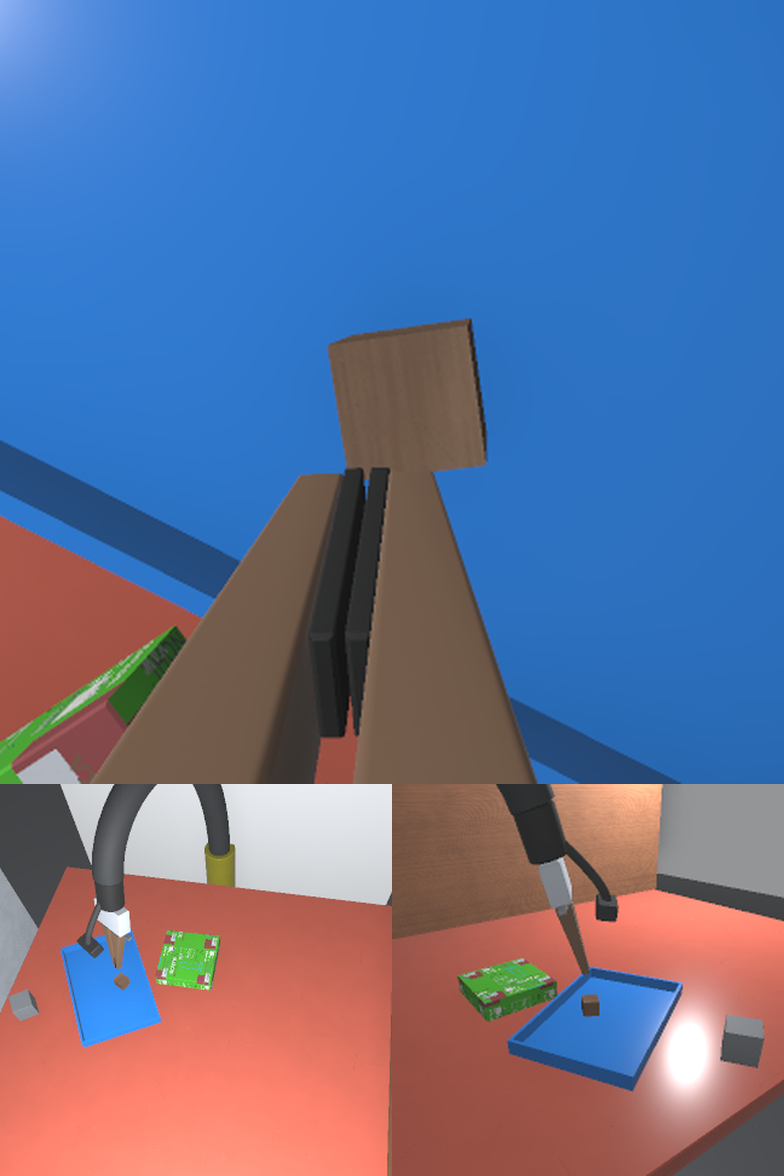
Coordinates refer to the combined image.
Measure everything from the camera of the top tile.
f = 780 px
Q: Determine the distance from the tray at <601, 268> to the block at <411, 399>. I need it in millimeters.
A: My estimate is 54 millimetres.
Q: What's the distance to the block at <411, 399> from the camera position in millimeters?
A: 152 millimetres, roughly.
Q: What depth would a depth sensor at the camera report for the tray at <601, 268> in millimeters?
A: The depth is 170 millimetres.
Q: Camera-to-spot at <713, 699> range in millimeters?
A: The spot at <713, 699> sits about 181 millimetres away.
